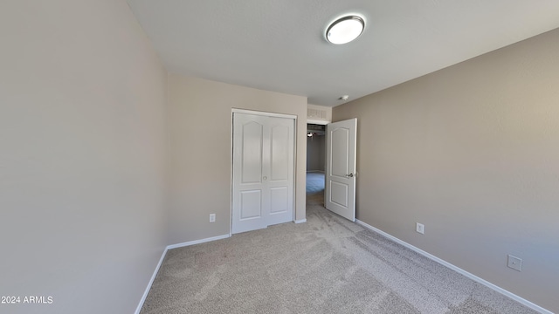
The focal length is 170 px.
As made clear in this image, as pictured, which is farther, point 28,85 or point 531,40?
point 531,40

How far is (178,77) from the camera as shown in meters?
2.30

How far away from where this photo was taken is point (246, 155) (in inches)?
109

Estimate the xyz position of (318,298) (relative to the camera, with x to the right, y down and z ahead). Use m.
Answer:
(0.36, 1.31, 1.56)

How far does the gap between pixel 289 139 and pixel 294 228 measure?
156 centimetres

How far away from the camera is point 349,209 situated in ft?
10.5

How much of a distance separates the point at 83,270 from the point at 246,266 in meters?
1.48

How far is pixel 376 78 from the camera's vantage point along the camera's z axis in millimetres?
2336

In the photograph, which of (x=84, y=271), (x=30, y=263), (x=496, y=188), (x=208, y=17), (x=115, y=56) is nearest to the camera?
(x=30, y=263)

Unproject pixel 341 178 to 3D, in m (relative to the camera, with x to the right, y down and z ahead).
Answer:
(1.24, 0.42, 3.36)

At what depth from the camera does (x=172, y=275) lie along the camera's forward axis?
1.82 m

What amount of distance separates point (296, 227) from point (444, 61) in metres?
2.97

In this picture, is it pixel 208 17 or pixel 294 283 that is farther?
pixel 294 283

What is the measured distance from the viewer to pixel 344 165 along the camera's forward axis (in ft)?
10.8

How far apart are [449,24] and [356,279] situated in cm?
247

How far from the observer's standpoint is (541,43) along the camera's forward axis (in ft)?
4.80

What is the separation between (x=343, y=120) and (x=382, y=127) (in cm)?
76

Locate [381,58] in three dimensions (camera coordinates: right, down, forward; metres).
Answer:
(1.11, -1.08, 1.85)

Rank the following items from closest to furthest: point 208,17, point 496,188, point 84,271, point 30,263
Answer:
point 30,263 → point 84,271 → point 208,17 → point 496,188

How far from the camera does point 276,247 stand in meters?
2.36

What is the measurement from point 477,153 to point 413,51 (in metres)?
1.28

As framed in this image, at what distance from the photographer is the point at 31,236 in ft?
1.93

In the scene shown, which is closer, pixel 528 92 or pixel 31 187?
pixel 31 187
